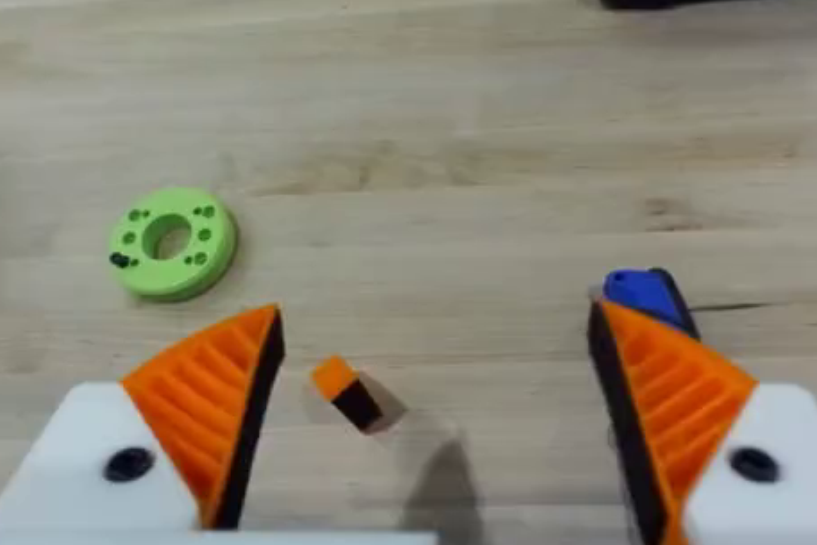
breadth of the lime-green disc located at (168, 276) (centimeters): 9
range to the lime-green disc located at (168, 276) (centimeters): 46
